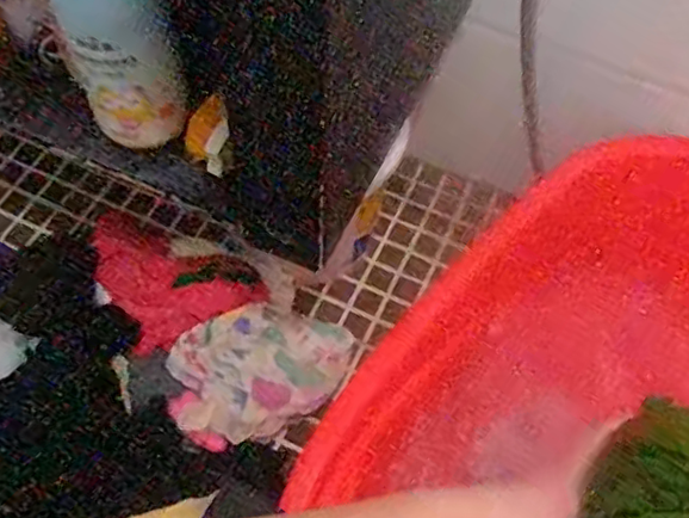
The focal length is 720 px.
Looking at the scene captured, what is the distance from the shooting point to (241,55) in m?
0.673

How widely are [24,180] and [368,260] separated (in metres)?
0.567

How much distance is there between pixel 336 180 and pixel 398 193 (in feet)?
1.142

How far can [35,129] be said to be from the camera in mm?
593

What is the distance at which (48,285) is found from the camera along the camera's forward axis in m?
0.700

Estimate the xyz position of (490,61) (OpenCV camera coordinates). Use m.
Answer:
(0.224, -0.303, 1.103)

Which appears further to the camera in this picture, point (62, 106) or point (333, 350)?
point (333, 350)

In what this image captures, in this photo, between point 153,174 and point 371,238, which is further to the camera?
point 371,238

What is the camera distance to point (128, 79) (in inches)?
24.49

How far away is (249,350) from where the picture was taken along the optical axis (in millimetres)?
916

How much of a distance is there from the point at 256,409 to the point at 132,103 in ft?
1.317

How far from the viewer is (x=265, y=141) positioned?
75.9 cm

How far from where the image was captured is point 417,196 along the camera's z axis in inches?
45.98

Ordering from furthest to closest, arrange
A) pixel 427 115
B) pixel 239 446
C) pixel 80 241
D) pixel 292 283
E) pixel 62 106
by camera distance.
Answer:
pixel 427 115 → pixel 292 283 → pixel 239 446 → pixel 80 241 → pixel 62 106

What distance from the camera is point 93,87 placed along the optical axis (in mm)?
611

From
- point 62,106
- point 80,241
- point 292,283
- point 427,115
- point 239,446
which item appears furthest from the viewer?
point 427,115

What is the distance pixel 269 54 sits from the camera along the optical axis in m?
0.689

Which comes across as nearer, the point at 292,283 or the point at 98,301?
the point at 98,301

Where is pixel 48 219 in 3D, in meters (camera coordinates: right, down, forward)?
(-0.278, -0.037, 0.674)

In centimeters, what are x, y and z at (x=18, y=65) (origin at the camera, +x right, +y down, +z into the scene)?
(-24.3, -14.4, 53.5)

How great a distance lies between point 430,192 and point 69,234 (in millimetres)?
632

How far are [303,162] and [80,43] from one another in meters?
0.287

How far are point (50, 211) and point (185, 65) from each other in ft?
0.612
